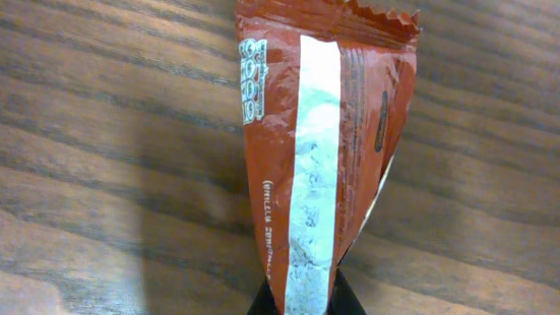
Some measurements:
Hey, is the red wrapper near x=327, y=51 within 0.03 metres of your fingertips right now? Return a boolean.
False
